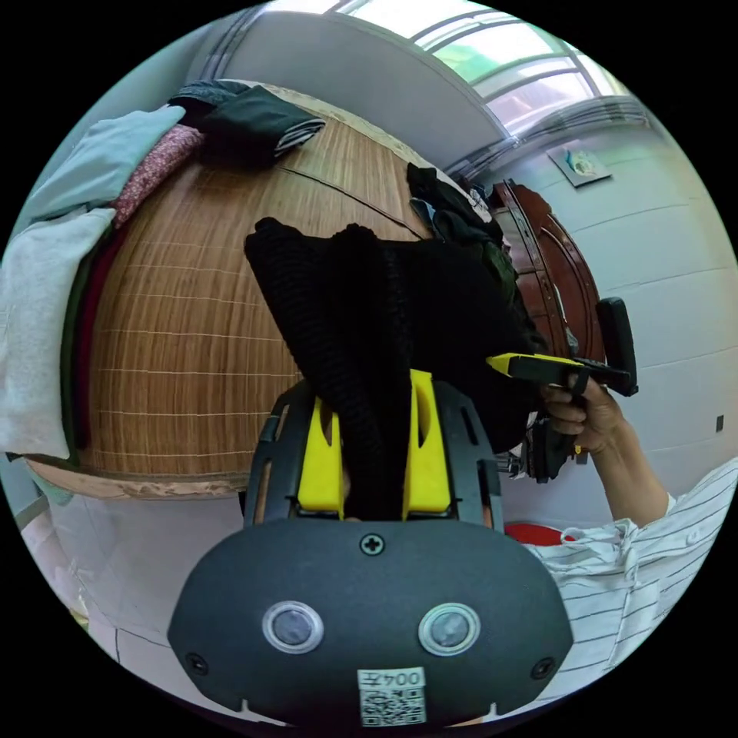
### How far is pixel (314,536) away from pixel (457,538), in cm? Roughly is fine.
4 centimeters

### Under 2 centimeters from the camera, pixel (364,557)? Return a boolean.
False

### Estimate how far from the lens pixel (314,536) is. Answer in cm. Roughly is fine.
5 centimeters

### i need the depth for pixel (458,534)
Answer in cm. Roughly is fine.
5 centimeters

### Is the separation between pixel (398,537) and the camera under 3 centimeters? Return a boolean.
False

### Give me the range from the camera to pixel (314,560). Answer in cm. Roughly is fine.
4 centimeters

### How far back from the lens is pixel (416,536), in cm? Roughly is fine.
5 centimeters

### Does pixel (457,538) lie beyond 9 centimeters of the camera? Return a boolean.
False

